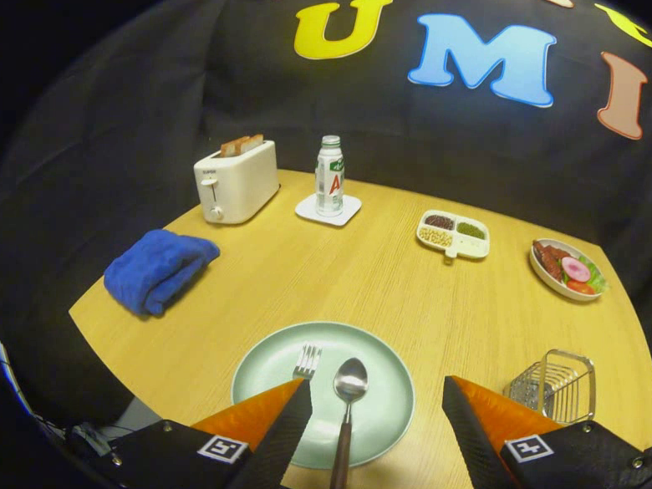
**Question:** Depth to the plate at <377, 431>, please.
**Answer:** About 20.9 centimeters.

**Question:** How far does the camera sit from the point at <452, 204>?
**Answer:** About 68.5 centimeters.

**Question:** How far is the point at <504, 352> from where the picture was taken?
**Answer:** About 28.0 centimeters.

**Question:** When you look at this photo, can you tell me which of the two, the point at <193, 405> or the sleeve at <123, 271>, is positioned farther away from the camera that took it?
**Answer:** This image doesn't seem to have a sleeve in it.

